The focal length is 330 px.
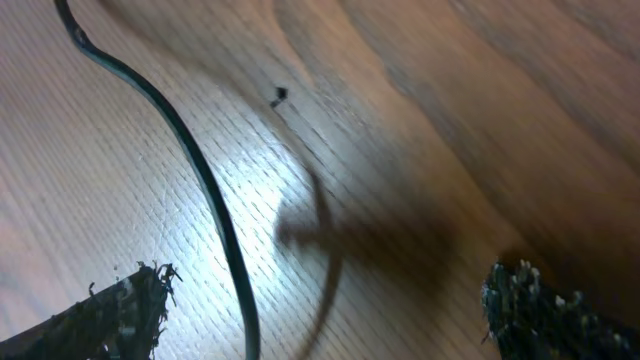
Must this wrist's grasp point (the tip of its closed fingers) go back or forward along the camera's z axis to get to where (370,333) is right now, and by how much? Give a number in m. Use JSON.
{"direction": "forward", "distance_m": 0.018}

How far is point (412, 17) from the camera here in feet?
0.315

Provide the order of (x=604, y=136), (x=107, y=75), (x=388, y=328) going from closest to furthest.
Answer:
(x=604, y=136) → (x=388, y=328) → (x=107, y=75)

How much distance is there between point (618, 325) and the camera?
8.6cm

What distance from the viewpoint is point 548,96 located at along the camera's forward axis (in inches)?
3.39

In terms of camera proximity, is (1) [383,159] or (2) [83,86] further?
(2) [83,86]

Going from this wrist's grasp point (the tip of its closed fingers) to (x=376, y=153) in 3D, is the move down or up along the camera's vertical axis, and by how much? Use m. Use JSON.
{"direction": "up", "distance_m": 0.043}

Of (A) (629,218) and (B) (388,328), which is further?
(B) (388,328)

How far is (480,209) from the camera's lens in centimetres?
9.5

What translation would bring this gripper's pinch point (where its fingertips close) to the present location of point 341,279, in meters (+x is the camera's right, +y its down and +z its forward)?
(0.009, 0.001, 0.019)

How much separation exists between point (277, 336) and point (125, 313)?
0.209 ft

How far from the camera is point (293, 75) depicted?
4.39 inches

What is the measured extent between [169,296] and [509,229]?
137 mm

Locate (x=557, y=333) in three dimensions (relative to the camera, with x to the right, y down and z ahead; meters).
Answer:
(0.048, 0.031, 0.064)

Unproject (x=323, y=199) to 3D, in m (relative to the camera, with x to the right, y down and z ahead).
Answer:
(0.002, 0.007, 0.113)

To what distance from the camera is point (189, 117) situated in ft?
0.425

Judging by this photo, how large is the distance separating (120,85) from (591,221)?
176 mm

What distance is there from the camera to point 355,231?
0.360 feet

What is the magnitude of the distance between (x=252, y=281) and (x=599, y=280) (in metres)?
0.110

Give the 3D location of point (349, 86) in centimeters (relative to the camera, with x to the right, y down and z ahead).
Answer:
(1.1, -3.0, 10.5)

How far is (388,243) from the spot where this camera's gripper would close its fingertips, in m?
0.030

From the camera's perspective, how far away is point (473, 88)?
9.2cm

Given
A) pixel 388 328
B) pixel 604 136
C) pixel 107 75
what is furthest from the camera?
pixel 107 75

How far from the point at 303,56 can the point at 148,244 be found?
0.107 metres

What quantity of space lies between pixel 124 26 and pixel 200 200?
0.081 meters

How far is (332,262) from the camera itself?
0.114m

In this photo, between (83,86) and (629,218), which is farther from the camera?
(83,86)
